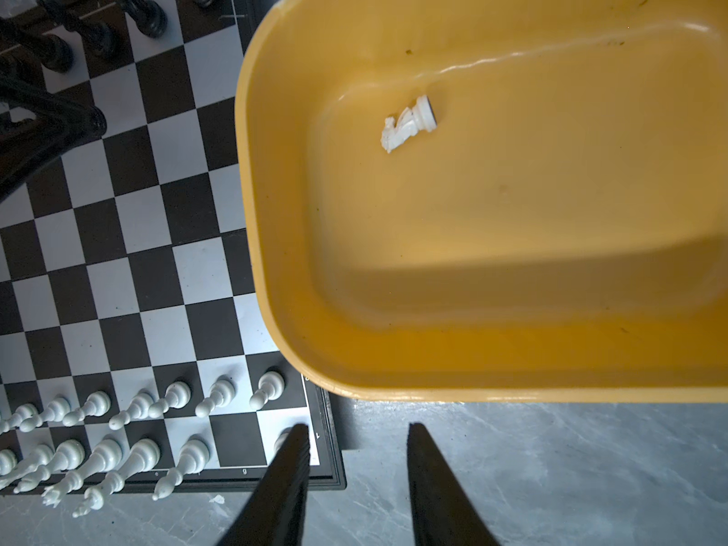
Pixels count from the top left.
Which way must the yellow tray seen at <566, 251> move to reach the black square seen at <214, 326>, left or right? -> Left.
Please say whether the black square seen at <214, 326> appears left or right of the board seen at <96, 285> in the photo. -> Right.
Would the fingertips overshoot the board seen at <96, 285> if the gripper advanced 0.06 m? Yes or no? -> No.
